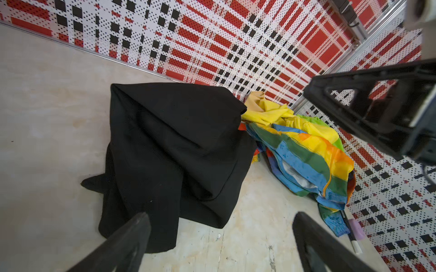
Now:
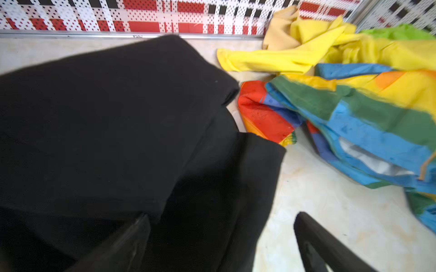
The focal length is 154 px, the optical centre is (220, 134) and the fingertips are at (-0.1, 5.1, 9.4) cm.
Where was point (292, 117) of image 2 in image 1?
[258, 146]
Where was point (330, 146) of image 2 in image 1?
[278, 164]
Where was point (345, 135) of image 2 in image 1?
[285, 158]
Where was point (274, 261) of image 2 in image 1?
[244, 218]
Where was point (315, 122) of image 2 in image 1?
[270, 148]
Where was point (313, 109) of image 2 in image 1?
[270, 142]
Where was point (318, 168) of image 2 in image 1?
[271, 179]
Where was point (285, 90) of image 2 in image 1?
[256, 130]
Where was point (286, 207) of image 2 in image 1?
[252, 193]
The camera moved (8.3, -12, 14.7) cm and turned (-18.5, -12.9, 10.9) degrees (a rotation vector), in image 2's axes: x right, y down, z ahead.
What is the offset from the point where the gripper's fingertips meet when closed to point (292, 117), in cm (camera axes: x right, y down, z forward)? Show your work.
Same point in image 1: (258, 146)
Lens distortion: small, but non-square pixels can throw off triangulation
Estimated depth: about 28.8 cm
Right of the camera: about 13.5 cm
Down from the camera: about -3.0 cm
From the fingertips = (right, down, depth) - fingertips = (13.5, -3.0, 28.8) - (-0.1, 5.1, 9.4) = (13.6, -8.1, 19.4) cm
If I closed now, would that point be between the fingertips? no
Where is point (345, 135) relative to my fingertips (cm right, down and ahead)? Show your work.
Same point in image 1: (285, 158)
Lens distortion: small
With the camera's turn undone = (285, 158) rotated by (18.5, 12.9, -10.9) degrees = (332, 89)
Shift in y = 89 - 135 = -46 px
Pixels from centre = 89 - 134 = -45 px
Depth = (focal length * move down - pixels from centre * move ahead) / shift = (154 * (-12) - (-45) * 14.7) / (-46) = (-1848 - (-661.5)) / (-46) = -1186.5 / (-46) = 25.8 cm
Right of the camera: about 21.1 cm
Down from the camera: about 0.1 cm
From the fingertips = (right, down, depth) - fingertips = (21.1, 0.1, 25.8) - (-0.1, 5.1, 9.4) = (21.2, -5.0, 16.4) cm
If I closed now, would that point be between the fingertips? no
